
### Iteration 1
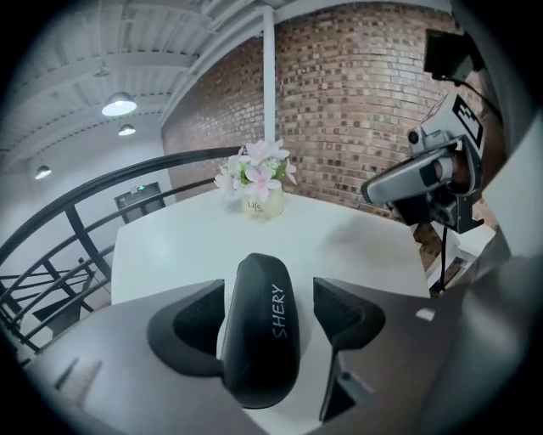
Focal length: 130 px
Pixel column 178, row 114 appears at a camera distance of 209.4 centimetres.

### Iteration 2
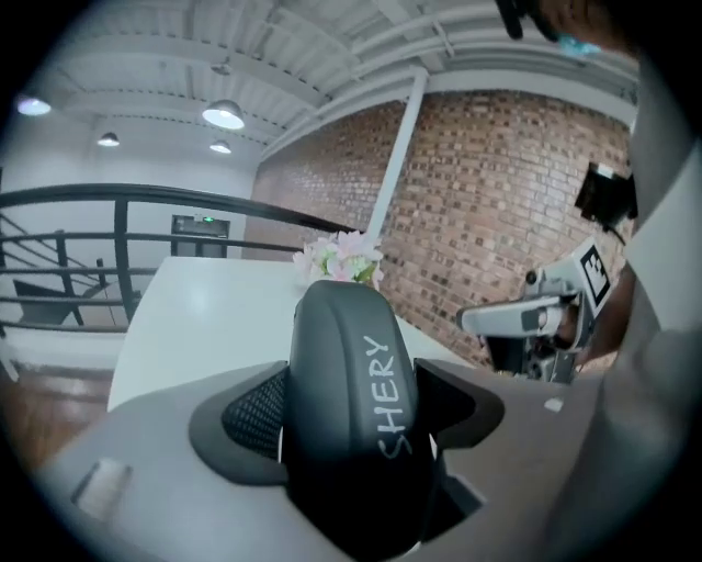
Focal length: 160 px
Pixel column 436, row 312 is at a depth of 98.1 centimetres.
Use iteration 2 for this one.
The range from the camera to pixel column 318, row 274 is 30.8 centimetres.
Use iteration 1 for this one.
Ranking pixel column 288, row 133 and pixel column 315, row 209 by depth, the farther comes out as pixel column 288, row 133.
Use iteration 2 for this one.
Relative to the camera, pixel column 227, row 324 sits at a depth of 24.0 centimetres.
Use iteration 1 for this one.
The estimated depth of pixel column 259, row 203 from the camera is 32.9 centimetres.
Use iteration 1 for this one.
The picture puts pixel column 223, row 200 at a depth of 47.3 centimetres.
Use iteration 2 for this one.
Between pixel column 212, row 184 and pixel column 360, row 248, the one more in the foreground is pixel column 360, row 248.
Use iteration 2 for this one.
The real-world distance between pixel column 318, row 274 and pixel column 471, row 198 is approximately 104.9 centimetres.
